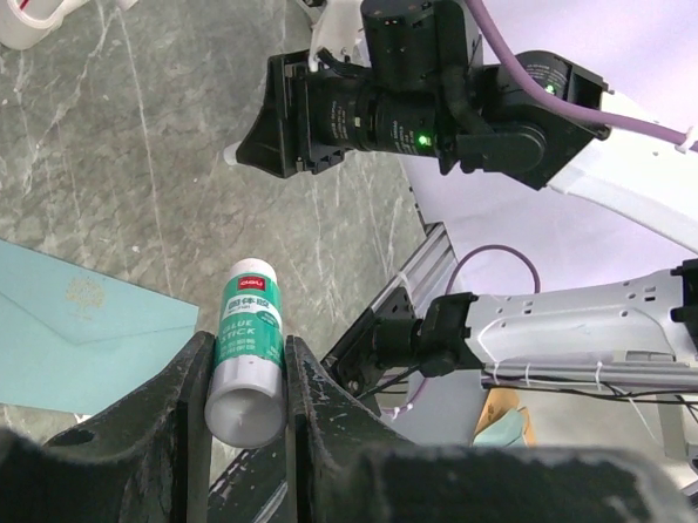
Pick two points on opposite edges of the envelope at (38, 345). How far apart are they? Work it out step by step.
Real size ≈ 10.9 cm
Edge pixels: (19, 404), (67, 262)
Apparent size = √((67 - 19)² + (404 - 262)²) = 150 px
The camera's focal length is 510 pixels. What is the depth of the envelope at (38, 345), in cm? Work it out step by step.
Depth = focal length × real size / apparent size = 510 × 10.9 / 150 = 37.1 cm
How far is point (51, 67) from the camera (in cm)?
39.8
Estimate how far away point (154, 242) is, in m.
0.452
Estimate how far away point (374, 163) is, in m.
0.728
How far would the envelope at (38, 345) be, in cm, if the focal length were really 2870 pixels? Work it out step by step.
Depth = focal length × real size / apparent size = 2870 × 10.9 / 150 = 208.6 cm
